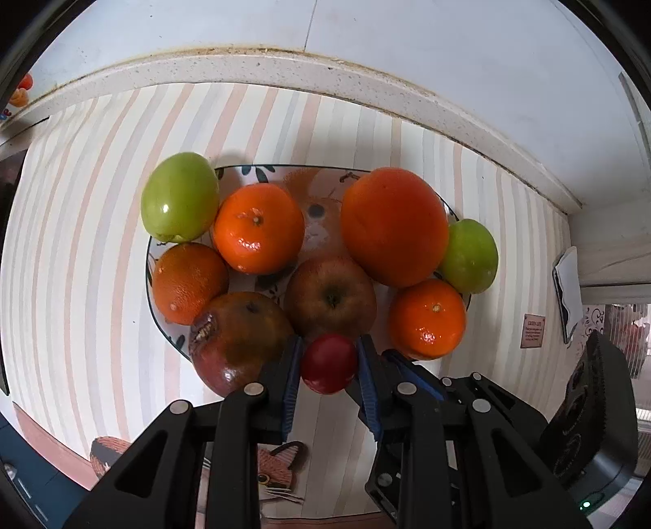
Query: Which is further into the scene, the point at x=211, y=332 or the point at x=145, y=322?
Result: The point at x=145, y=322
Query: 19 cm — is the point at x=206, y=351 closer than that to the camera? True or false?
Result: True
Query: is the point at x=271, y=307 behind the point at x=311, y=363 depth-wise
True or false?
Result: True
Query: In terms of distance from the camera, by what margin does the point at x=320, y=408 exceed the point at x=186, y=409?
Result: Around 13.5 cm
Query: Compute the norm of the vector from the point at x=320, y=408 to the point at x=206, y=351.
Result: Around 13.0 cm
